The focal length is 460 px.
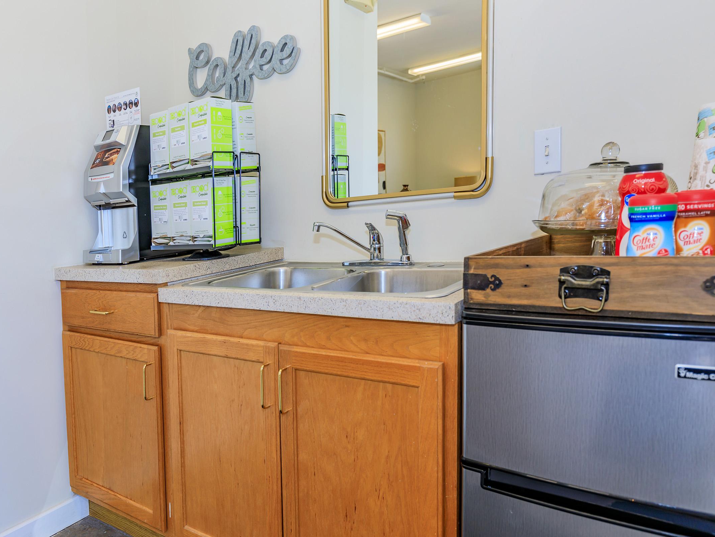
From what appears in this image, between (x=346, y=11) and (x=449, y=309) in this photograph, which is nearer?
(x=449, y=309)

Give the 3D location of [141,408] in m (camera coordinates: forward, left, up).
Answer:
(1.48, 0.70, -0.46)

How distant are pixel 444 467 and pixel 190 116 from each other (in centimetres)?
138

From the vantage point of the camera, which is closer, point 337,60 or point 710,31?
point 710,31

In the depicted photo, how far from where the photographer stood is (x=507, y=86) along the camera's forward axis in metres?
1.43

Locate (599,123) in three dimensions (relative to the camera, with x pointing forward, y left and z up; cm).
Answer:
(131, -68, 41)

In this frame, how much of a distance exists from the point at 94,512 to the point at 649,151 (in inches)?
90.8

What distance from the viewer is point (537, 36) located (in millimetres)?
1379

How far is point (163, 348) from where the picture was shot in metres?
1.43

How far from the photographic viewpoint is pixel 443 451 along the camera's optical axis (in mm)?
972

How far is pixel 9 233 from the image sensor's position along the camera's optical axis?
5.29ft

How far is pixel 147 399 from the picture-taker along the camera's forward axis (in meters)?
1.45

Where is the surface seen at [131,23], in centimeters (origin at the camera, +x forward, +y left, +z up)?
(204, 102, 110)

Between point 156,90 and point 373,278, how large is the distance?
4.88 feet

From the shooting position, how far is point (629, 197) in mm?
940

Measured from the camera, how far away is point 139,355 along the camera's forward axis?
1.46m

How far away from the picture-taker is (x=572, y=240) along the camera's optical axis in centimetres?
126

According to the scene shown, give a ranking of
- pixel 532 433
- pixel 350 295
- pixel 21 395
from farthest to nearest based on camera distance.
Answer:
pixel 21 395
pixel 350 295
pixel 532 433

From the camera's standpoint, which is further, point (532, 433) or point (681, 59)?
point (681, 59)

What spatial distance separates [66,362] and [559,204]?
5.88 ft

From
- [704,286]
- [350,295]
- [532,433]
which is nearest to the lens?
[704,286]

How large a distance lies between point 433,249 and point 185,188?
92 cm

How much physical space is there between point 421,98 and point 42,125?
4.65 feet
